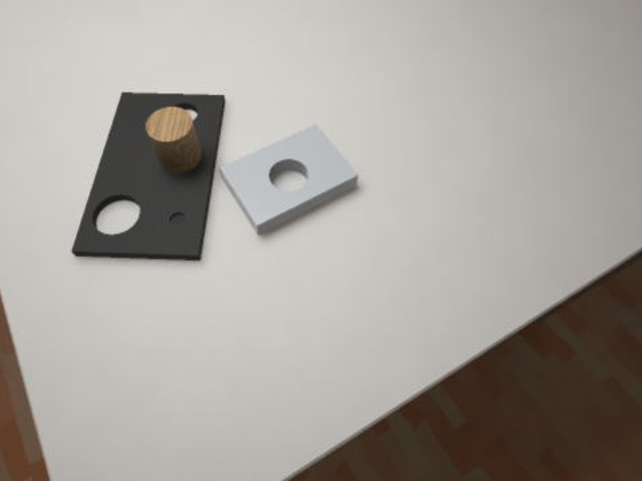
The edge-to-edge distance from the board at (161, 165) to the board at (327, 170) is 0.3 in.
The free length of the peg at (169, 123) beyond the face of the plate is 1.6 in.
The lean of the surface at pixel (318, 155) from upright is 90°.
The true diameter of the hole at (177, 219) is 0.5 in.
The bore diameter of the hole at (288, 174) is 1.4 in.
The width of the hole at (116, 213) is 1.6 in.
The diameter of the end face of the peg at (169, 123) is 1.5 in.
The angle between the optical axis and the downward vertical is 29°.
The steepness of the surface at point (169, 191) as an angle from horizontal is 0°.
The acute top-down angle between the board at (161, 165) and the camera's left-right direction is 90°.
